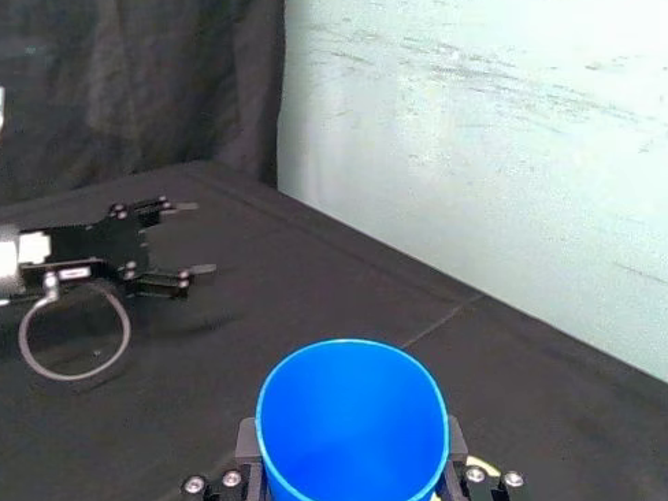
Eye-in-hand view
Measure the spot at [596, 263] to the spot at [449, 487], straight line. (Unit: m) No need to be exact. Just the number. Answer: 0.68
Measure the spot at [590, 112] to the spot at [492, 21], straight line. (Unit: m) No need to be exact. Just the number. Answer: 0.19
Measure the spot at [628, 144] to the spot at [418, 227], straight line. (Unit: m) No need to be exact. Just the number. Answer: 0.40
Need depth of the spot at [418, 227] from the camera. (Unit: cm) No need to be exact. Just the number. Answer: 100
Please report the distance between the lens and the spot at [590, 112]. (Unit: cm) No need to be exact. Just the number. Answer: 70
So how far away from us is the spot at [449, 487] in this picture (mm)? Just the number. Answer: 155
